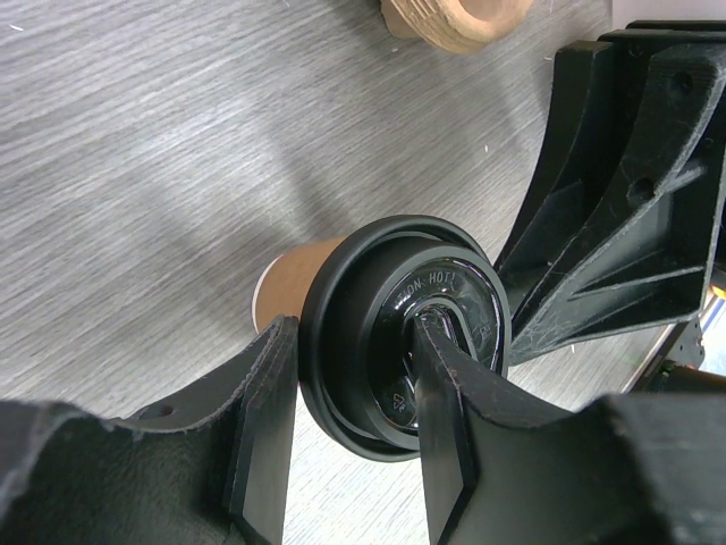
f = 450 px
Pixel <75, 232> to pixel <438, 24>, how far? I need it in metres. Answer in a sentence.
As the crow flies, pixel <75, 232> to pixel <438, 24> is 0.178 metres.
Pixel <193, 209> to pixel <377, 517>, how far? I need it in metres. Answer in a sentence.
As the crow flies, pixel <193, 209> to pixel <377, 517> is 0.214 metres.
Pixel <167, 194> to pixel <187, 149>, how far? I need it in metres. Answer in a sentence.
As the crow flies, pixel <167, 194> to pixel <187, 149> is 0.022 metres.
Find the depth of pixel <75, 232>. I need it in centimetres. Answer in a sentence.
Along the camera's viewing axis, pixel <75, 232> is 17.6 centimetres out.
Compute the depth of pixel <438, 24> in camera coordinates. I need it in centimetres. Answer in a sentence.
The estimated depth of pixel <438, 24> from the camera is 19.9 centimetres.
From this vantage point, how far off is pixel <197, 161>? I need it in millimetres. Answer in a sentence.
From the lens, pixel <197, 161> is about 200 millimetres away.
